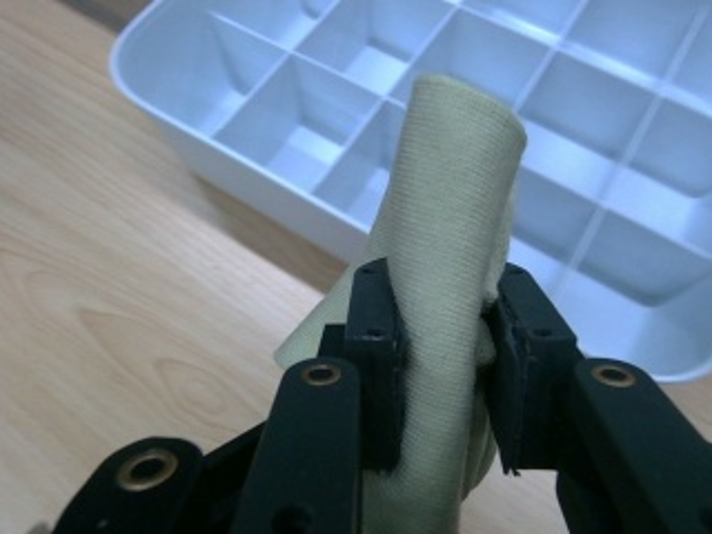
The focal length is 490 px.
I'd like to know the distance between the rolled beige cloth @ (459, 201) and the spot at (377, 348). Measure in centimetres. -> ~2.9 centimetres
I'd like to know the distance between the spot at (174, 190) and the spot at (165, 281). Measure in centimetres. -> ~6.1 centimetres
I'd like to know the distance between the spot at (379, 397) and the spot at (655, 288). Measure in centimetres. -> ~21.9 centimetres
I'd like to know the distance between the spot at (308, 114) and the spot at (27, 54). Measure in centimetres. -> ~21.9 centimetres
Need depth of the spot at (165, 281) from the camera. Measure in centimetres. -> ~28.3 centimetres
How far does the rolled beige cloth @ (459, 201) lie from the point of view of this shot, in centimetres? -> ~8.3 centimetres
